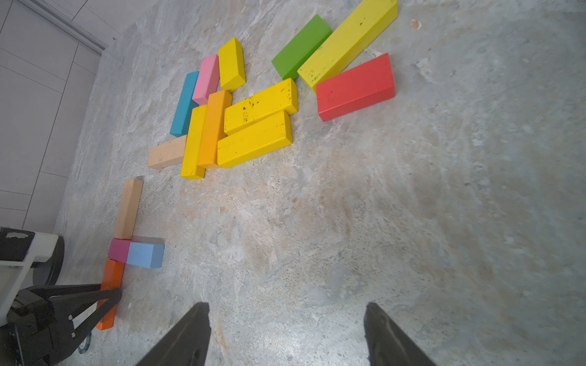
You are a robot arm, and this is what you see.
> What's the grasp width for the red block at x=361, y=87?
about 33 mm
